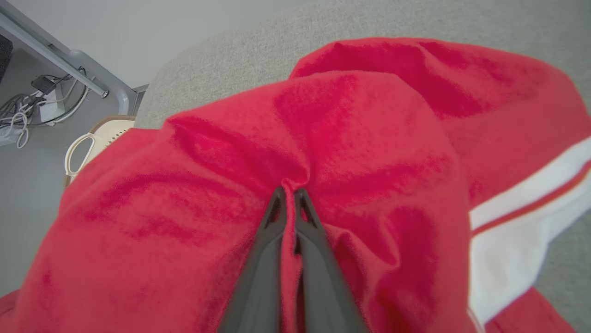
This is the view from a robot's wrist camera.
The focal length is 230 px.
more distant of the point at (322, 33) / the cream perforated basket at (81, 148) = the cream perforated basket at (81, 148)
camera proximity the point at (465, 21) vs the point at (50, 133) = the point at (465, 21)
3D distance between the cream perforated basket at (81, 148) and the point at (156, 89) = 55 cm
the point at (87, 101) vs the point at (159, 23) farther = the point at (87, 101)
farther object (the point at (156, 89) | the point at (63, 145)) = the point at (63, 145)
